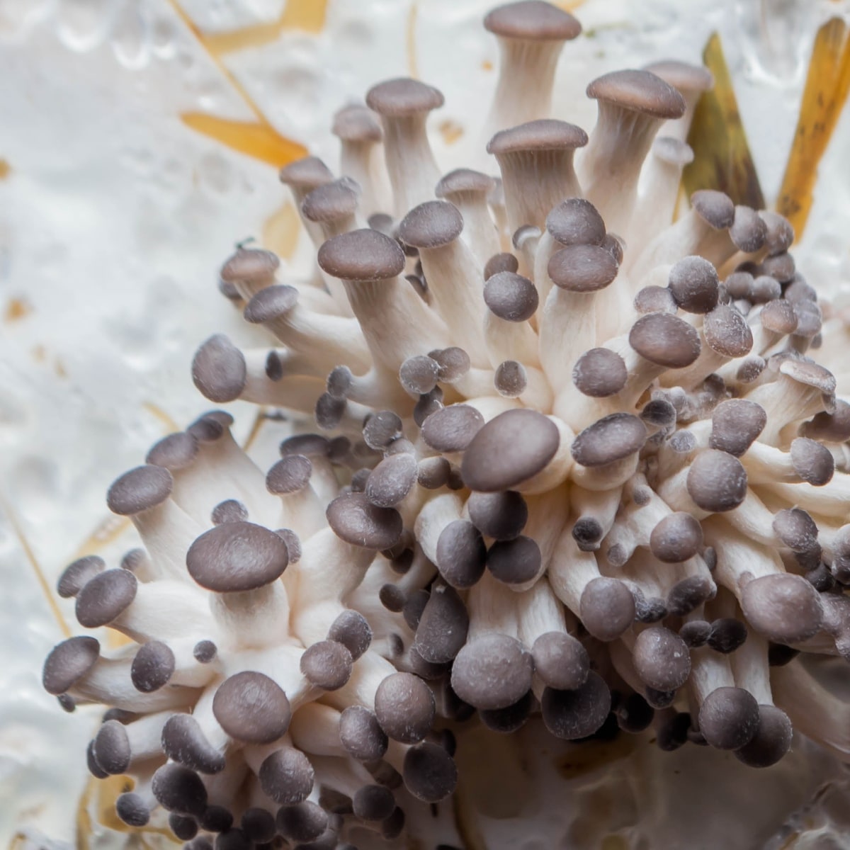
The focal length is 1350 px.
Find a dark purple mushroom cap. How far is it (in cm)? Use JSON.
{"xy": [236, 557], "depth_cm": 20.1}
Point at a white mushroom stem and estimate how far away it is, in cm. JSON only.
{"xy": [458, 295], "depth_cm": 22.2}
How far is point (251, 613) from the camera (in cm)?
21.0
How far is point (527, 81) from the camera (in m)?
0.250
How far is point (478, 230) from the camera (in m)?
0.232
